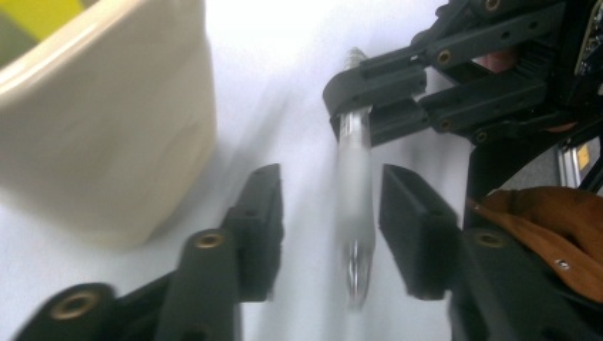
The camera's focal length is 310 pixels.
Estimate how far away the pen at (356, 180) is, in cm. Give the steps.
Actual span ≈ 9.1 cm
Opposite edges: (356, 111), (356, 307)
Span in pixels = 307 − 111 = 196 px
Depth = focal length × actual span / span in pixels = 310 × 9.1 / 196 = 14.4 cm
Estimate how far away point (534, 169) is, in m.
1.081
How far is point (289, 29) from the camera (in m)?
0.229
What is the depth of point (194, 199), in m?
0.160
